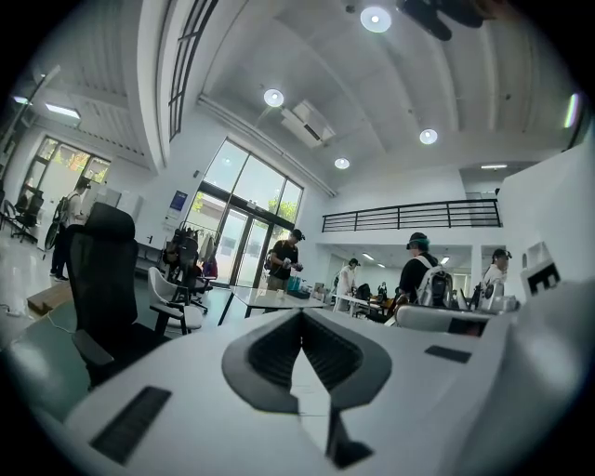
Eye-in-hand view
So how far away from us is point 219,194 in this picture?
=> Approximately 3.48 m
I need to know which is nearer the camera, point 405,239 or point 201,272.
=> Point 201,272
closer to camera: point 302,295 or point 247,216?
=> Point 302,295
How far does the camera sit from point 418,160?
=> Approximately 3.57 m
